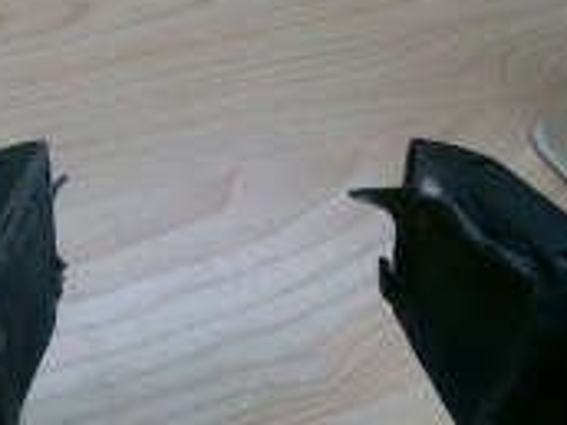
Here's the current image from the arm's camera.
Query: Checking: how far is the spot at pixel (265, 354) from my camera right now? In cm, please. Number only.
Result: 20.0
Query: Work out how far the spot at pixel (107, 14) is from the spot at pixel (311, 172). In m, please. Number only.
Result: 0.103
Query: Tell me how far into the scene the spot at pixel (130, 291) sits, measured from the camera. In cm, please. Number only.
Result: 19.9
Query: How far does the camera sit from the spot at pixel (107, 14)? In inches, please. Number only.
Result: 10.7
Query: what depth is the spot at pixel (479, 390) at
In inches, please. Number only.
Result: 3.6
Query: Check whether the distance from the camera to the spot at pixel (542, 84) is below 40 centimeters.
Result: Yes
